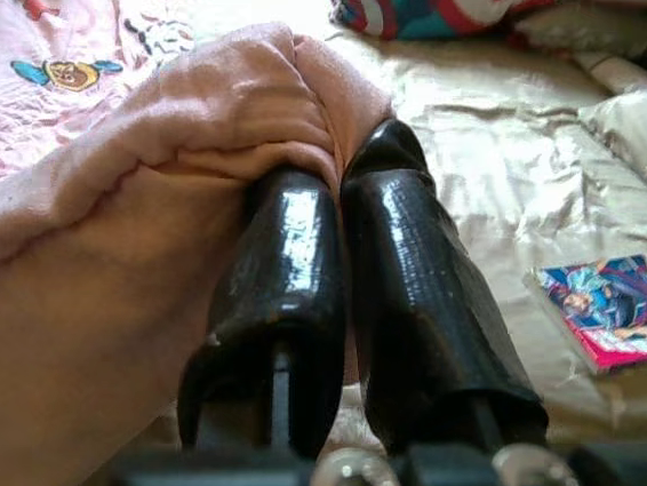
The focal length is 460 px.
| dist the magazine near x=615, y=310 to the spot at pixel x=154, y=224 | 29.8 inches |
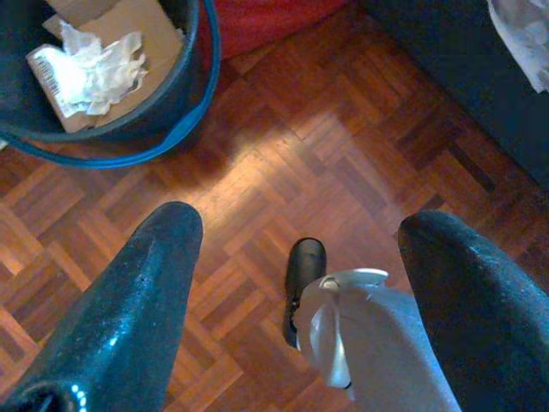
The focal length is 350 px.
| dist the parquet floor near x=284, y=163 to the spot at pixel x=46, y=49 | 15.8 inches |
